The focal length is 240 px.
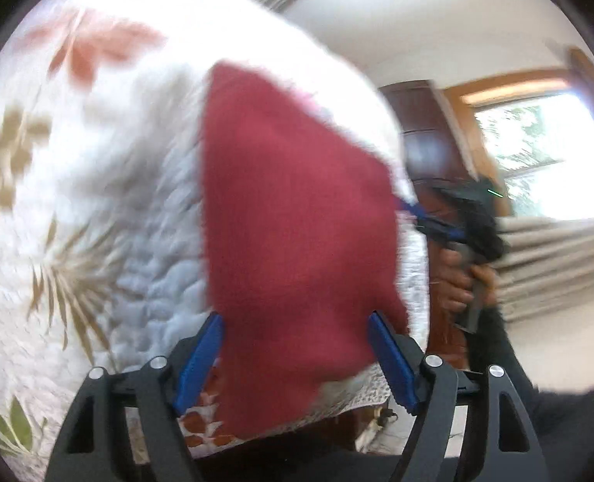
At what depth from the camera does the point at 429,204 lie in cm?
110.6

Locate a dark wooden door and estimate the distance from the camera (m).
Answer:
(428, 130), 1.160 m

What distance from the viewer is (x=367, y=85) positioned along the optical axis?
3.287 feet

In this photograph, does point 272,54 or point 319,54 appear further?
point 319,54

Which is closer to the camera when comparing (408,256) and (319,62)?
(408,256)

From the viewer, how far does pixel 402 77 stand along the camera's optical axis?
4.451 feet

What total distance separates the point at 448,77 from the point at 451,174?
33.02 inches

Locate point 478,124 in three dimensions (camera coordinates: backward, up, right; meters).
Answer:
(-1.019, 0.744, 1.123)

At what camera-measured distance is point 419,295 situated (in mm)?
611

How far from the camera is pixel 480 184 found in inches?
11.55

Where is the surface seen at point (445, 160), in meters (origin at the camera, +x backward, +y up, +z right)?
(-1.094, 0.461, 0.827)

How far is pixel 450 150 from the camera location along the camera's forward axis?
108.5cm

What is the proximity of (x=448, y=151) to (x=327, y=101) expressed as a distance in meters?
0.83

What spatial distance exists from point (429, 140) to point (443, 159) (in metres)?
0.15

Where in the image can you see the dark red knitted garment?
(296, 235)

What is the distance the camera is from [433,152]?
1.13 m

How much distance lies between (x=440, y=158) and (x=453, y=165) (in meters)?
0.09

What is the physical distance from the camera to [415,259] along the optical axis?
0.62 meters

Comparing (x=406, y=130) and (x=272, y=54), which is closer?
(x=272, y=54)
